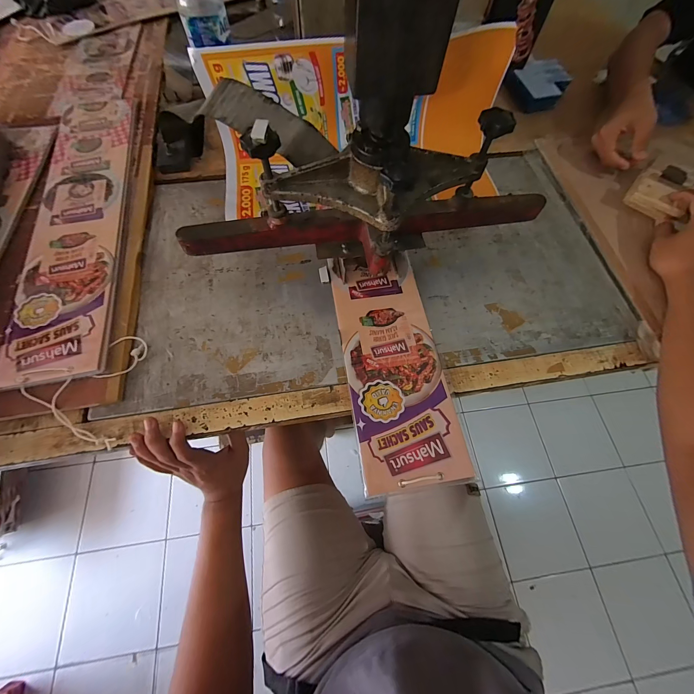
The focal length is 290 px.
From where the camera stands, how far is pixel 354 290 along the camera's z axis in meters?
0.432

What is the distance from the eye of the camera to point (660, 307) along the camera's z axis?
429 mm

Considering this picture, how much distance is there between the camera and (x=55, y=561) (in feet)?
3.875

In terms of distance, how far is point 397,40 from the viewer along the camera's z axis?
0.211 metres

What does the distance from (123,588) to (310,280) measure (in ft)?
4.357

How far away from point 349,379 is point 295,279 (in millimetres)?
178

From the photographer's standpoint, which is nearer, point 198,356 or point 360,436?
point 360,436

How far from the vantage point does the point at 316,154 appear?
1.190 ft

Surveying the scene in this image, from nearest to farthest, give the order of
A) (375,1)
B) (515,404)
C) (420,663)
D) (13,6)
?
(375,1) < (420,663) < (13,6) < (515,404)

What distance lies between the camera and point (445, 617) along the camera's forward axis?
1.379ft

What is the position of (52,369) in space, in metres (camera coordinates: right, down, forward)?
(-0.358, 0.027, 0.355)

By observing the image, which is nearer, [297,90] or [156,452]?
[156,452]

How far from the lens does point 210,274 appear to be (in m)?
0.441

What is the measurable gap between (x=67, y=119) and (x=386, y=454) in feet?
2.681

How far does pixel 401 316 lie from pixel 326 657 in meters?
0.490

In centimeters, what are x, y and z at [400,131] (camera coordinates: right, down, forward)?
(5.3, -21.3, 28.9)

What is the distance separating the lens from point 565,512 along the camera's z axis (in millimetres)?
1163

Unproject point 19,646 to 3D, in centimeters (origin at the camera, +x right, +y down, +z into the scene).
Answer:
(-120.9, 110.5, 107.6)

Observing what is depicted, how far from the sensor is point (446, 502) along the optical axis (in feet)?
1.592

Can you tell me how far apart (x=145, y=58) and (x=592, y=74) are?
1019 mm

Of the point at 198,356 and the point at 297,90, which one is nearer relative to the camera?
the point at 198,356

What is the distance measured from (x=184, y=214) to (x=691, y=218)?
31.47 inches

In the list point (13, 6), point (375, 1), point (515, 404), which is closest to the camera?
point (375, 1)
